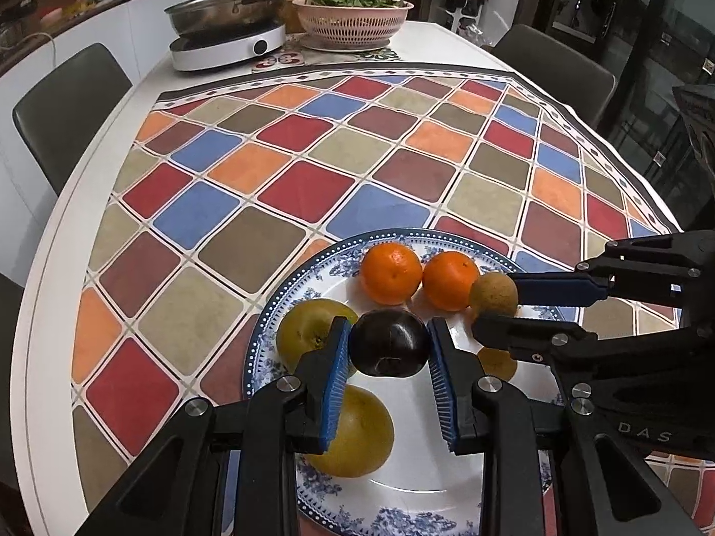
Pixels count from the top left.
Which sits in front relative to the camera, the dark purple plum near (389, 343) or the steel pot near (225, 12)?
the dark purple plum
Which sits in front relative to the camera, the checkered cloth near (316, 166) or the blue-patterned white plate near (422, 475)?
the blue-patterned white plate
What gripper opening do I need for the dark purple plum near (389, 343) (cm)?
2.9 centimetres
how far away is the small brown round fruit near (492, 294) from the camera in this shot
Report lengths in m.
0.141 metres
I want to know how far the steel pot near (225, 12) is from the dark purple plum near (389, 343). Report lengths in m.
0.581 metres
